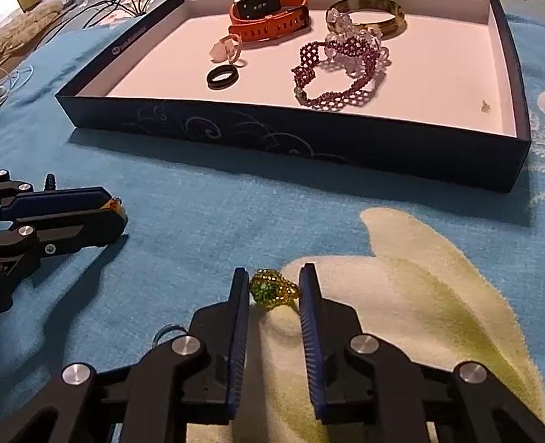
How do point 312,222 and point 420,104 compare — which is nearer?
point 312,222

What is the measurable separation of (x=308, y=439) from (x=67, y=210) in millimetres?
150

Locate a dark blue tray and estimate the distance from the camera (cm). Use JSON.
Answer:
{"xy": [511, 91], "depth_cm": 14.4}

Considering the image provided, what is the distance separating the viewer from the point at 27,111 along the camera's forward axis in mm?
295

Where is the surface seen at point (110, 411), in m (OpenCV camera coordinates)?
(-0.036, 0.043, 0.066)

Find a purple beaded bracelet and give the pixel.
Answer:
(339, 72)

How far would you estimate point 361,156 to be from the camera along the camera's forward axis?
0.15 metres

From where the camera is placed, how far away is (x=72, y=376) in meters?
0.06

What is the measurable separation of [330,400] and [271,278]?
0.07 meters

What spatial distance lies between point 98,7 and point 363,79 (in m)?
0.98

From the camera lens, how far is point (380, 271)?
129 mm

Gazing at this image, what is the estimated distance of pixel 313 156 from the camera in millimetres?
167

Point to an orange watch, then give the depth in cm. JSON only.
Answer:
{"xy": [270, 18], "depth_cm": 23.3}

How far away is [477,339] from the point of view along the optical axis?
104 mm

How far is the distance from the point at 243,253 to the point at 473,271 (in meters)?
0.09

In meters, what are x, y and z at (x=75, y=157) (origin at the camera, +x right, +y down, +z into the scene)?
(-0.139, -0.042, 0.221)

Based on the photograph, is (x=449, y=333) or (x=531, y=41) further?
(x=531, y=41)

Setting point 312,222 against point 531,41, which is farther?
point 531,41

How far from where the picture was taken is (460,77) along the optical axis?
0.597 ft

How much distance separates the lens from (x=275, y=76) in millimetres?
218
